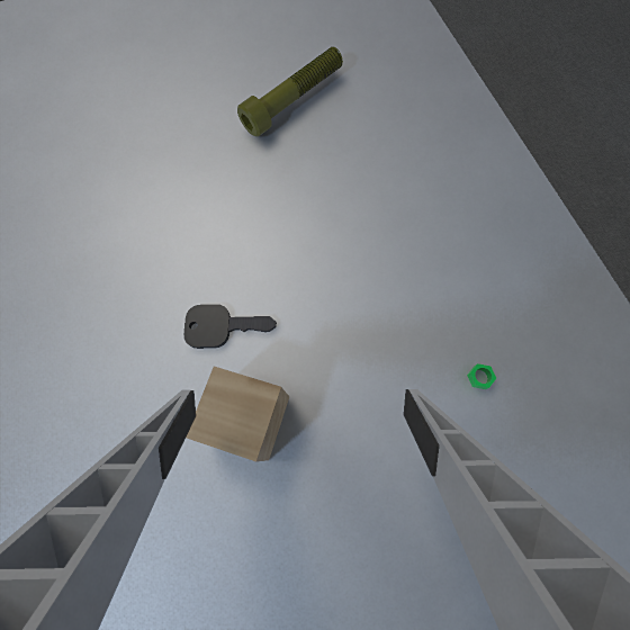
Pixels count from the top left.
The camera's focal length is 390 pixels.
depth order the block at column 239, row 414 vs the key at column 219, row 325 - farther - The key.
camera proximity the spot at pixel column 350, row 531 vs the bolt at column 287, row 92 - The spot at pixel column 350, row 531.
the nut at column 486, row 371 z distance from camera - 17 centimetres.
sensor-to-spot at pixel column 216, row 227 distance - 21 centimetres.
